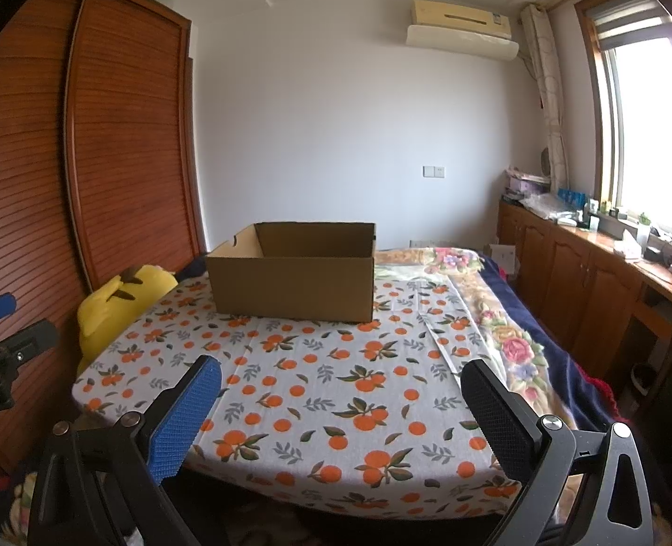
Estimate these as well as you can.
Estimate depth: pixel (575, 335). 43.7 inches
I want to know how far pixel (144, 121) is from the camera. 33.8 inches
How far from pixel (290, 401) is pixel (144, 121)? 46.4 inches
